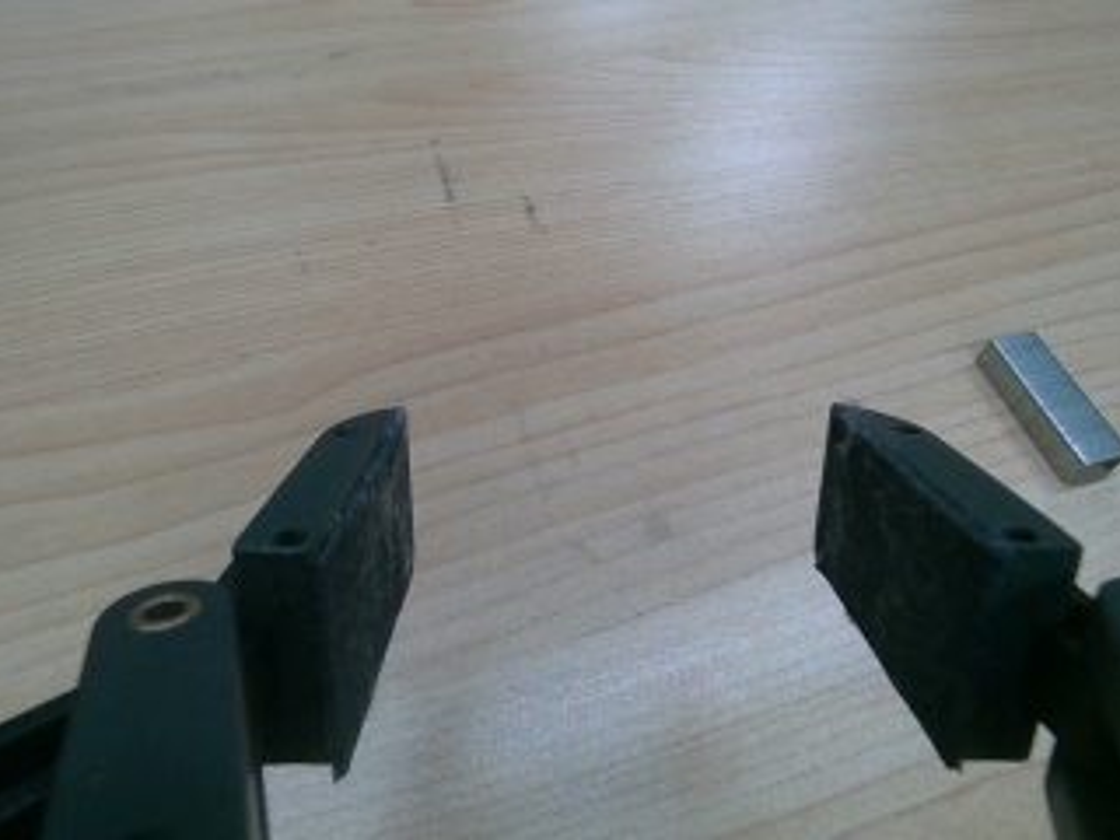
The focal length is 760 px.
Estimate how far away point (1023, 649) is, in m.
0.069
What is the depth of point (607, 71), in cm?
25.1
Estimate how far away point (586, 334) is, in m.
0.187
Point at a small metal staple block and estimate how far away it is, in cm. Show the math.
Position in the image: (1055, 407)
Edges: (999, 337), (1102, 474)
Size in pixels = sqrt((1102 - 999)^2 + (474 - 337)^2) = 171 px
Physical size ≈ 3.7 cm
Distance from the camera = focal length * physical size / size in pixels = 760 * 3.7 / 171 = 16.4 cm
